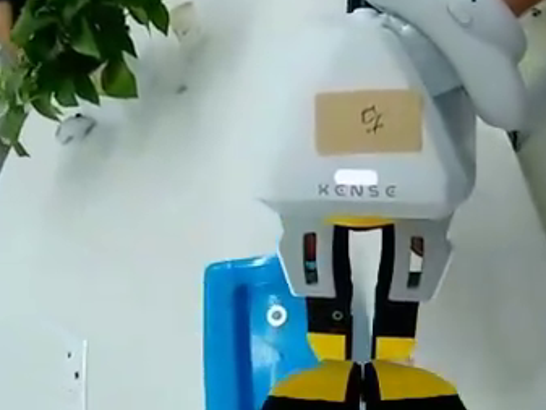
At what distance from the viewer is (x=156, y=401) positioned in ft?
1.076

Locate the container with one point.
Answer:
[232,368]

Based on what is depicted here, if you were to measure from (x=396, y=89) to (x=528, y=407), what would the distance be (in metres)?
0.312

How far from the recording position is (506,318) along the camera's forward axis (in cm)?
25.0

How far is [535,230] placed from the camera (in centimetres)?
27.5

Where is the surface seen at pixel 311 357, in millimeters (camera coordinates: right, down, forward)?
(31, 142, 296)

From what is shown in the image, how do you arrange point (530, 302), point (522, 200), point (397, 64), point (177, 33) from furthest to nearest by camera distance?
point (177, 33) > point (522, 200) > point (530, 302) > point (397, 64)

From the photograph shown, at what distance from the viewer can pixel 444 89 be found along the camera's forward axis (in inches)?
2.95

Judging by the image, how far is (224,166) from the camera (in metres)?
0.454

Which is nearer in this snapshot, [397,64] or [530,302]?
[397,64]

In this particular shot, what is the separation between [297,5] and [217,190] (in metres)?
0.455

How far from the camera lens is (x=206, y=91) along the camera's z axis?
55.7 centimetres

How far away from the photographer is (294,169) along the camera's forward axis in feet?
0.274

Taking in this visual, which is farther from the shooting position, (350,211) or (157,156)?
(157,156)

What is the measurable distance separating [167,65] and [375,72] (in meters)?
0.686

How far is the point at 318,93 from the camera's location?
0.080 m

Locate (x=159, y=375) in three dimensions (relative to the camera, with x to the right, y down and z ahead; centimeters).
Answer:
(-14.0, 18.8, 34.2)

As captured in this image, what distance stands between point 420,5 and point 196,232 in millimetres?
381
